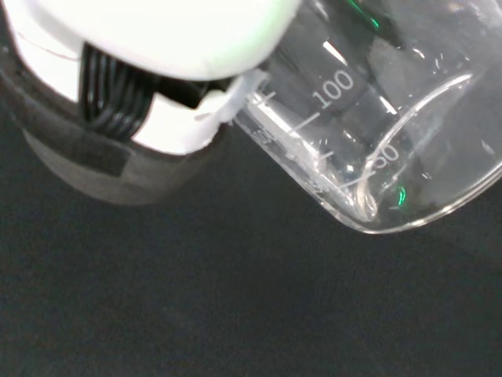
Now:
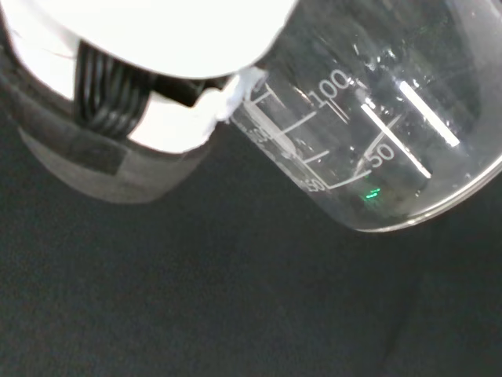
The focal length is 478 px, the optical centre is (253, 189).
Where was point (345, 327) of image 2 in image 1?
out of view
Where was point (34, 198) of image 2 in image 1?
[100, 261]
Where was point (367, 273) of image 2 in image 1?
[481, 317]
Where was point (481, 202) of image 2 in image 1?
out of view
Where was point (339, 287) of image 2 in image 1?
[448, 337]
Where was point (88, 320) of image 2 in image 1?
out of view
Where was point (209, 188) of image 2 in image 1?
[274, 235]
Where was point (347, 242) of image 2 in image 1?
[448, 281]
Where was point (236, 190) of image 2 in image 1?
[304, 233]
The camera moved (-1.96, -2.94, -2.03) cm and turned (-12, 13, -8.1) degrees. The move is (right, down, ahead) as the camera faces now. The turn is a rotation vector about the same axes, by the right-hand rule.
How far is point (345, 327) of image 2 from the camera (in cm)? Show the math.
Same point in image 1: out of view, so can't triangulate
Estimated depth ≈ 28.6 cm
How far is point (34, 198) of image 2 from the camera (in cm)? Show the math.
Same point in image 1: (100, 261)
Lens distortion: small
With the camera's turn undone = (100, 261) rotated by (12, -13, 8.1) degrees = (-33, 130)
Parallax in y = 130 - 198 = -68 px
Pixels from centre = 130 - 189 = -59 px
Depth = (focal length × move down - pixels from centre × move ahead) / parallax = (478 × (-2.94) - (-59) × (-2.03)) / (-68) = (-1405.32 - 119.77) / (-68) = -1525.09 / (-68) = 22.4 cm
